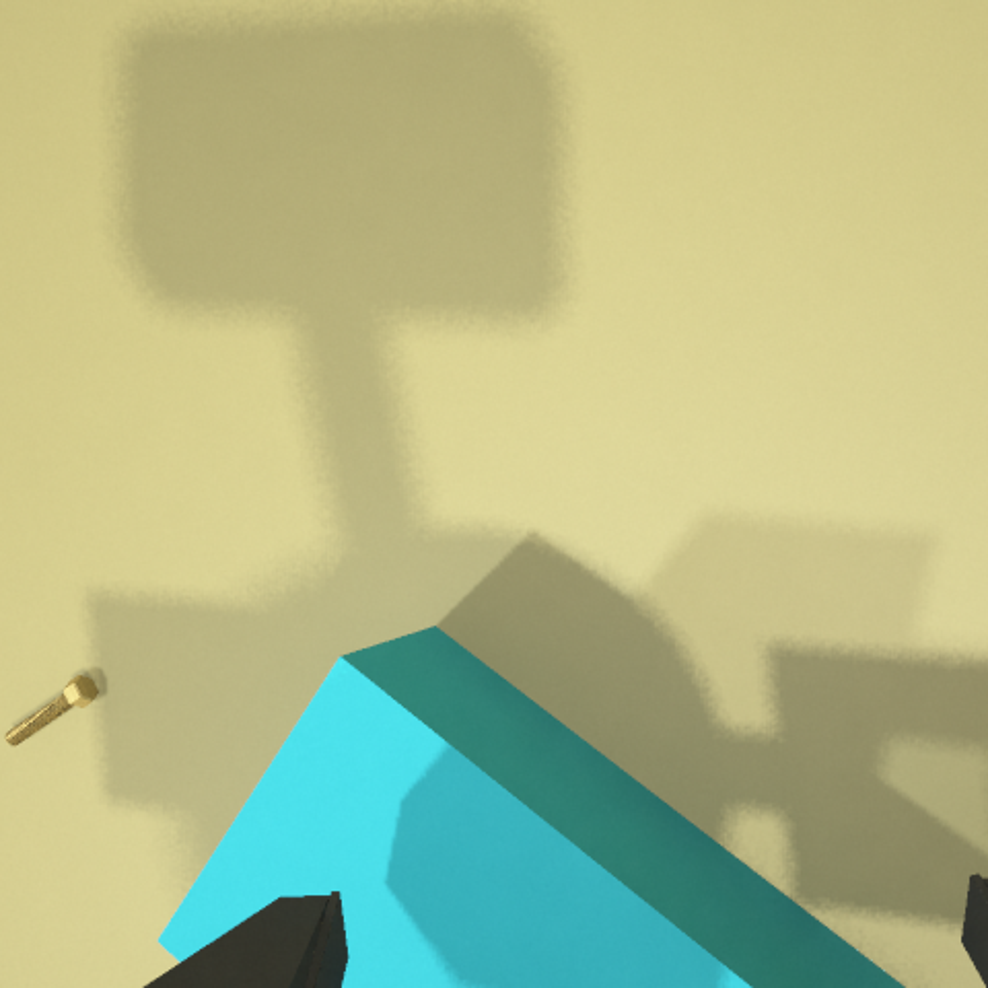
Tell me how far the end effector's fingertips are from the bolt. 10.9cm
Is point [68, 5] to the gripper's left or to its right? left
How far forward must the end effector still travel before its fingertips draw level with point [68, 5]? 10.6cm
